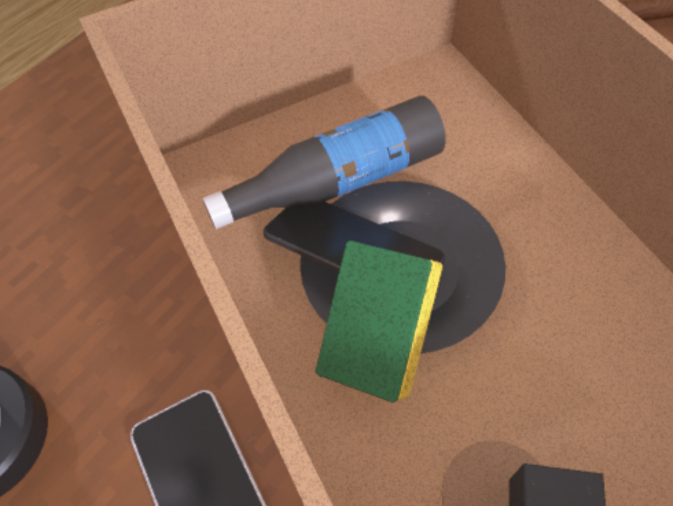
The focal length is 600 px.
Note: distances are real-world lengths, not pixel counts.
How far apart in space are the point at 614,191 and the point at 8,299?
585 mm

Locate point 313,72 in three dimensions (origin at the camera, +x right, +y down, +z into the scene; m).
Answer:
(-0.025, -0.198, 0.669)

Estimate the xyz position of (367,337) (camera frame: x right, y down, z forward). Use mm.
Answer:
(24, 66, 466)

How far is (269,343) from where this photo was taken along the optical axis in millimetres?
528

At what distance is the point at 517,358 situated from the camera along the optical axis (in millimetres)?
511

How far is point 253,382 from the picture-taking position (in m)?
0.333

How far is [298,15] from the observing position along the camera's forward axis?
605 mm

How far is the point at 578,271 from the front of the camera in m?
0.555

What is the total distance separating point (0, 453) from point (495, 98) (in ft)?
1.932

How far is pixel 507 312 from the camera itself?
1.756 feet

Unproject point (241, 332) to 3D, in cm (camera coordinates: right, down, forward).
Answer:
(-5.6, 4.6, 35.0)

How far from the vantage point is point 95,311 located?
1.825 feet

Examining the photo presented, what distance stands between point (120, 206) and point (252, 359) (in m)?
0.349

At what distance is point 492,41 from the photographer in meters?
0.660

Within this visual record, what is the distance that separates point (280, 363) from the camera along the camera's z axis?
517 millimetres
